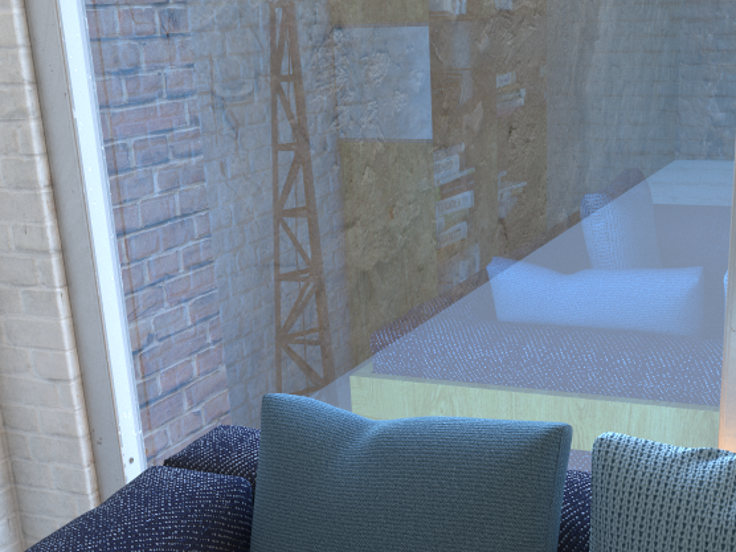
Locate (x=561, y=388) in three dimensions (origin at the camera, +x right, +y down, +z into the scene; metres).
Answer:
(0.39, 0.23, 2.30)

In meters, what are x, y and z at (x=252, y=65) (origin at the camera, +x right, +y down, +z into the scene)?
(-0.23, -0.42, 2.45)

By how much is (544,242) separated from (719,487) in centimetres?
79

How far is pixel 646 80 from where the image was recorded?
6.91 ft

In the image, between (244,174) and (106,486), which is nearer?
(244,174)

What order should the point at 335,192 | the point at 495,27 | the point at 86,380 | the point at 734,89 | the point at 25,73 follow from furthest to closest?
the point at 86,380, the point at 25,73, the point at 335,192, the point at 495,27, the point at 734,89

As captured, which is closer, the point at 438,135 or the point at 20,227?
the point at 438,135

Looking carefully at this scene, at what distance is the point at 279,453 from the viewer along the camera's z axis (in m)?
1.86

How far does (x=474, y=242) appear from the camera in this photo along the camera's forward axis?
2.32 metres

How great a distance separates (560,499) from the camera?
1712mm

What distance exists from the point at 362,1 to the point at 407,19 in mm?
99

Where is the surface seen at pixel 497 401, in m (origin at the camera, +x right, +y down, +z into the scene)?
(0.27, 0.26, 2.37)

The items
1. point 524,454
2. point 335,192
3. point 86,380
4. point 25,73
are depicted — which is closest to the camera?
point 524,454

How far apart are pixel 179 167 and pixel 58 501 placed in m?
0.90

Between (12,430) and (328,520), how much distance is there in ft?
4.44

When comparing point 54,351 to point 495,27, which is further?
point 54,351

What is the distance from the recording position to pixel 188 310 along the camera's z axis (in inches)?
105

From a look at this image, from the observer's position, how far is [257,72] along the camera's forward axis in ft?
8.03

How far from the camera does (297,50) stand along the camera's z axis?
240 centimetres

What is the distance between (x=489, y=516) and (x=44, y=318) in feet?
4.65

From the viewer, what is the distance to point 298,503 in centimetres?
181

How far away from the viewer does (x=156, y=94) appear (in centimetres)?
257

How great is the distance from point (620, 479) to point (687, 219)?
0.68 meters
